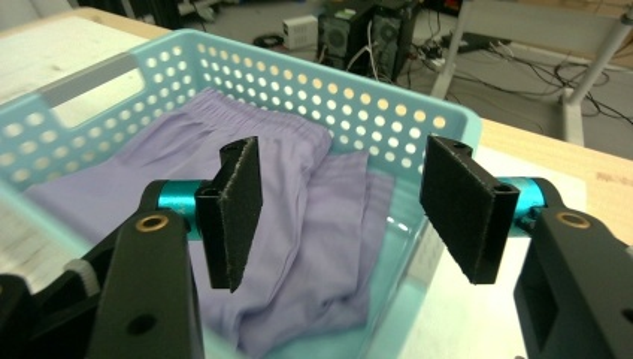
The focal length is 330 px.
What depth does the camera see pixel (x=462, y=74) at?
Estimated at 175.3 centimetres.
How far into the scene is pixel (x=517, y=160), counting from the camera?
It's 31.3 centimetres away.
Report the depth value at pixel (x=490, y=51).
194.6 centimetres, roughly.
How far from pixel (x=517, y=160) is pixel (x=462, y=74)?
They're about 165.3 centimetres apart.
